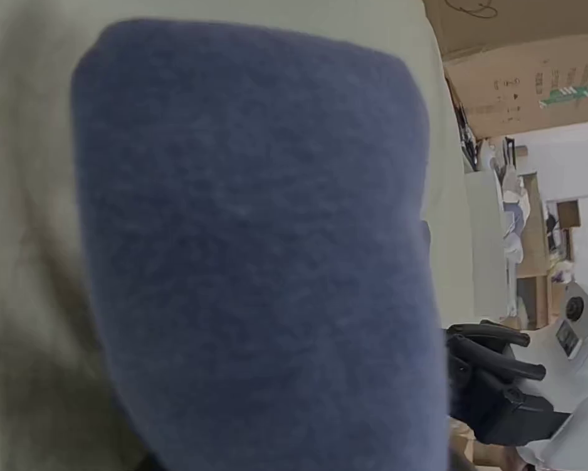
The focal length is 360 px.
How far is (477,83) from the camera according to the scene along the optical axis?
678 millimetres

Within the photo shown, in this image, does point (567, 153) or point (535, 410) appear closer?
point (535, 410)

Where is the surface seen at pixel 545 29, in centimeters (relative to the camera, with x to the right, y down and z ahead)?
(47.8, -39.6, 49.1)

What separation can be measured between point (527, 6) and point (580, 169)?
2520 millimetres

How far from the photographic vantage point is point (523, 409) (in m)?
0.149

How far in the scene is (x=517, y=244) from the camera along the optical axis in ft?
2.095

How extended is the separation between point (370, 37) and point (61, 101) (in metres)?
0.270

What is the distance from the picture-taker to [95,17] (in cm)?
8.2

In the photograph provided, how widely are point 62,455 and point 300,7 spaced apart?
0.743 feet

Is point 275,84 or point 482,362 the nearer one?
point 275,84

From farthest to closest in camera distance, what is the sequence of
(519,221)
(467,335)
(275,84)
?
(519,221) → (467,335) → (275,84)

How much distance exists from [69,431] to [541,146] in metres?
3.181

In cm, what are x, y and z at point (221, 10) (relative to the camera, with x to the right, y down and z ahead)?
(-3.1, -9.2, 12.6)

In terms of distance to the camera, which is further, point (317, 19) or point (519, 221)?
point (519, 221)

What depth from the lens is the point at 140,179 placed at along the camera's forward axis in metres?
0.045

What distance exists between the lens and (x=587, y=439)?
13.9cm

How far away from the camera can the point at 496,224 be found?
59.0 cm

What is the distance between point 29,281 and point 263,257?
2.43 inches

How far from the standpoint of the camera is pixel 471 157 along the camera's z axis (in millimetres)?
718

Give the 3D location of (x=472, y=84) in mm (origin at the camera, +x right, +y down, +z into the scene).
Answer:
(400, -340, 688)

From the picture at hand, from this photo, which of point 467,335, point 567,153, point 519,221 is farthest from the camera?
point 567,153

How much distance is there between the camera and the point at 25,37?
0.065m

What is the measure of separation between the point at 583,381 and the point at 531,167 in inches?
116.30
